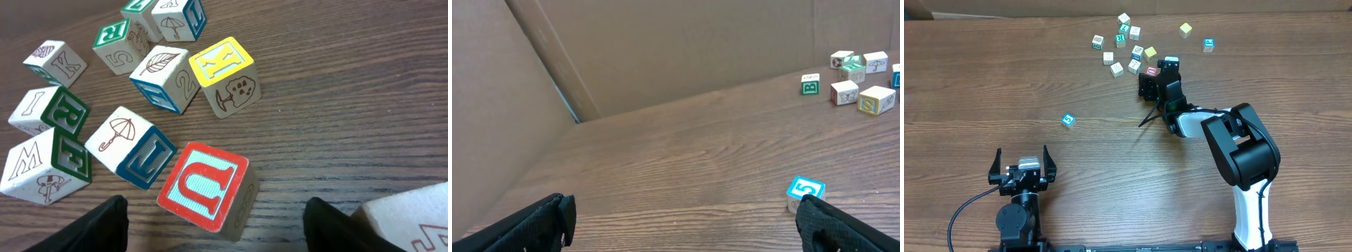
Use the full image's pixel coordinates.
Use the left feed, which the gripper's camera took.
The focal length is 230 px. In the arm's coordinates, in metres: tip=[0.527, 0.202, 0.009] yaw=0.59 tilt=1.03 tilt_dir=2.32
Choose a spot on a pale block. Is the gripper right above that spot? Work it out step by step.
Pale block: at (410, 217)
Going straight down, the gripper lands at: (221, 207)
Gap right in the picture ≈ 0.060 m
Gap up in the picture ≈ -0.009 m
Picture right, in the arm's axes = (cos(yaw), sin(yaw)) = (cos(0.59), sin(0.59)) = (0.831, 0.556)
Picture up, in the arm's axes = (-sin(yaw), cos(yaw)) = (-0.556, 0.831)
Move = gap right · picture right + gap up · picture up = 0.060 · (0.831, 0.556) + (-0.009) · (-0.556, 0.831) = (0.055, 0.026) m
Target = tip + move = (0.527, 0.202) + (0.055, 0.026) = (0.582, 0.228) m
Distance to move = √(0.055² + 0.026²) = 0.061 m
Lined up (within 0.02 m)? 0.061 ≥ 0.02, so no
